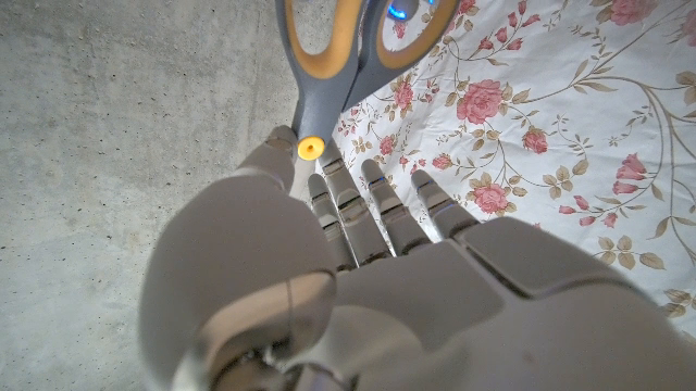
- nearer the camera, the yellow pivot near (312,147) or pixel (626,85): The yellow pivot near (312,147)
